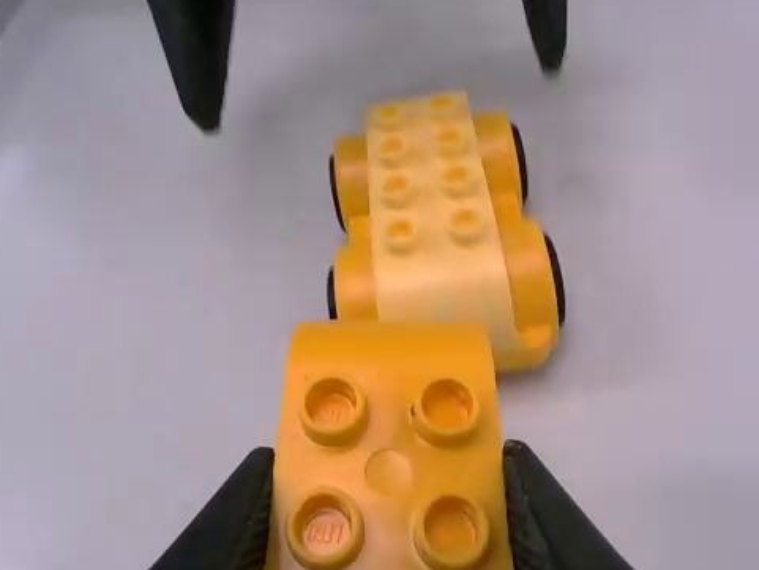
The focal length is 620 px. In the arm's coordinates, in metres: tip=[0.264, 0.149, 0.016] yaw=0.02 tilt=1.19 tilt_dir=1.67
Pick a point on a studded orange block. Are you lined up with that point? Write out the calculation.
Studded orange block: at (390, 471)
Where the gripper would land if lowered vertically: (386, 480)
Gap right in the picture ≈ 0.003 m
Gap up in the picture ≈ -0.004 m
Picture right, in the arm's axes = (cos(yaw), sin(yaw)) = (cos(0.02), sin(0.02)) = (1.000, 0.020)
Picture up, in the arm's axes = (-sin(yaw), cos(yaw)) = (-0.020, 1.000)
Move = gap right × picture right + gap up × picture up = 0.003 × (1.000, 0.020) + (-0.004) × (-0.020, 1.000) = (0.003, -0.004) m
New position = tip + move = (0.264, 0.149) + (0.003, -0.004) = (0.267, 0.145) m
Distance to move = √(0.003² + (-0.004)²) = 0.005 m
Lined up (within 0.02 m)? 0.005 < 0.02, so yes
